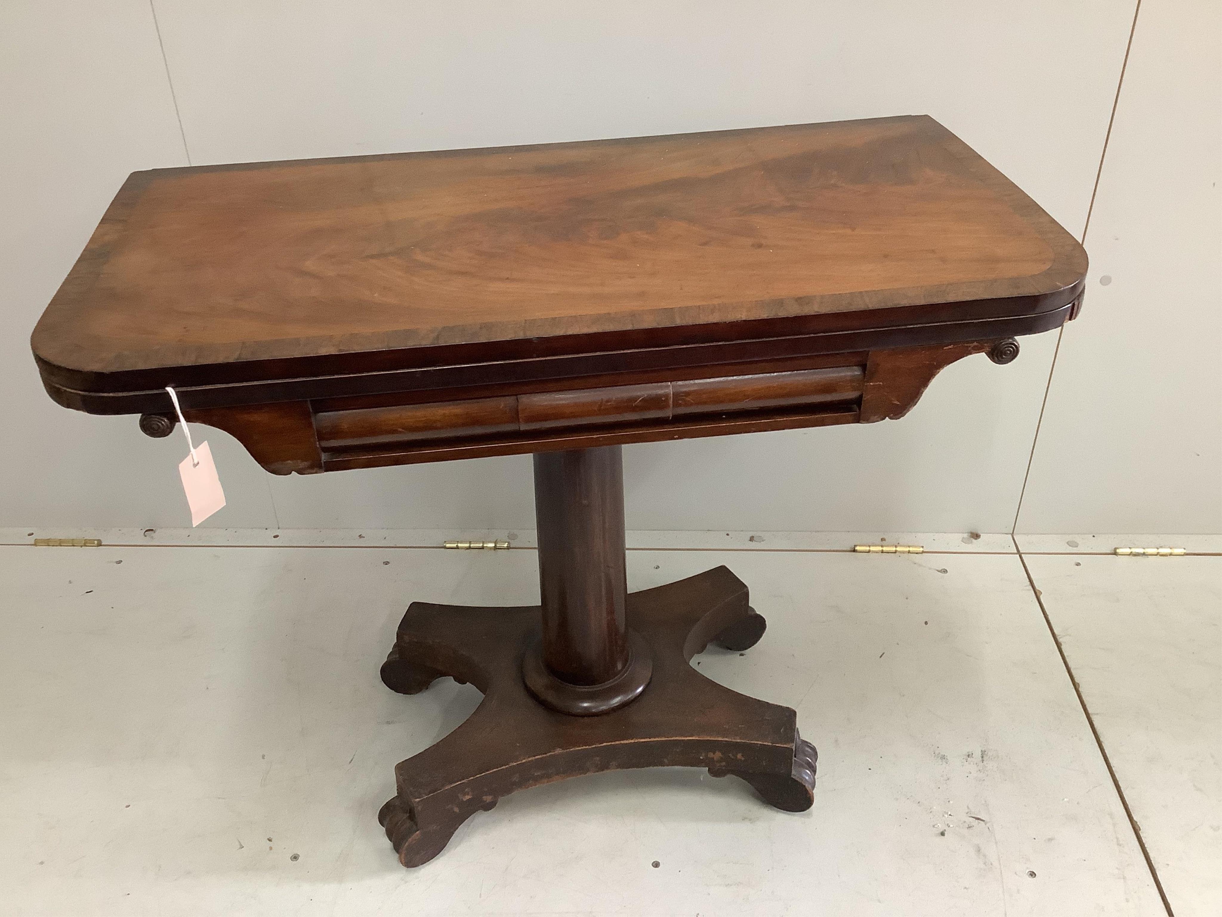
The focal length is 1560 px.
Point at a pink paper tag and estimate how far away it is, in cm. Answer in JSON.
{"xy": [202, 484], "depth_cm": 132.0}
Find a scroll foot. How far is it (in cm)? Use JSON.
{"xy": [786, 784], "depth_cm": 167.3}
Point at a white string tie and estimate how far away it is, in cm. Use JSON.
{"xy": [183, 427], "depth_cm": 127.0}
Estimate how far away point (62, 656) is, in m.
1.960
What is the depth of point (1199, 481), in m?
2.093
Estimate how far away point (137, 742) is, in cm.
181.7
